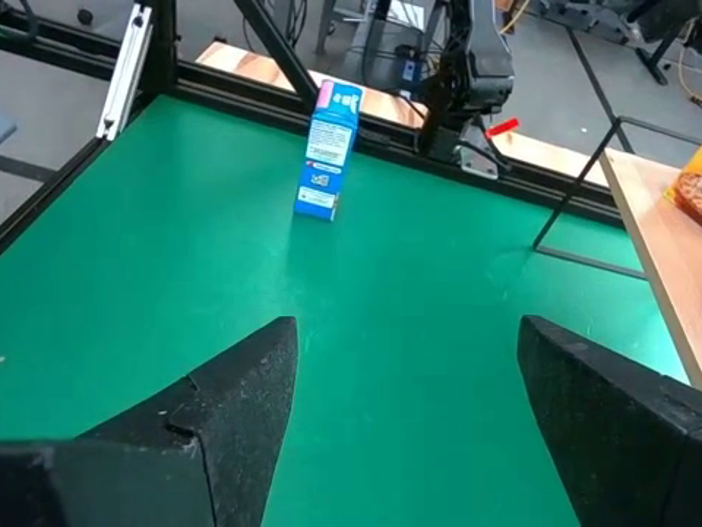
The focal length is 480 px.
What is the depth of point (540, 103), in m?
2.915
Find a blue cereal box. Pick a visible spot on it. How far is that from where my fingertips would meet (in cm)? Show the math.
Where the fingertips would meet: pixel (419, 342), depth ≈ 10.9 cm
Blue cereal box: pixel (334, 126), depth ≈ 42.9 cm
Forward = object depth − fingertip depth = 42.9 − 10.9 = 32.0 cm
Right of the fingertips ≈ -4.5 cm
Down from the fingertips ≈ -13.9 cm
Straight-line distance = √(forward² + right² + down²) = √(32.0² + (-4.5)² + (-13.9)²) = 35.2 cm
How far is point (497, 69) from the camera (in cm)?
53.3
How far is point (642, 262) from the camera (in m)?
0.368
